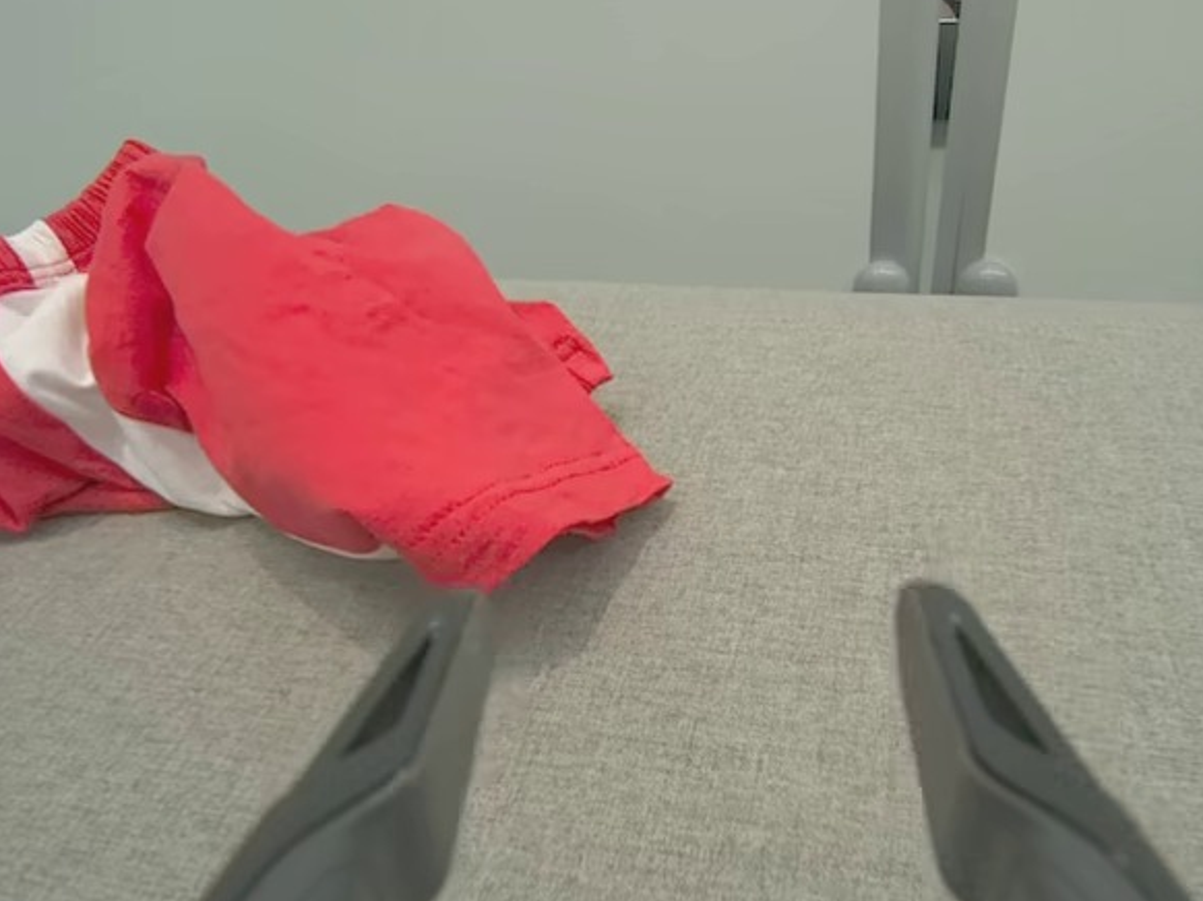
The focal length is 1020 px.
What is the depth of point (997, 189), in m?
0.661
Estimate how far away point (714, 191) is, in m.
0.700
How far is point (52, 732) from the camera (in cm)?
23.7
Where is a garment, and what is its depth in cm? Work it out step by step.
Location: (147, 356)
Endpoints: (179, 504), (220, 183)
Apparent size = √((220 - 179)² + (504 - 183)²) = 324 px
Real size ≈ 8.9 cm
Depth = focal length × real size / apparent size = 1020 × 8.9 / 324 = 28.0 cm
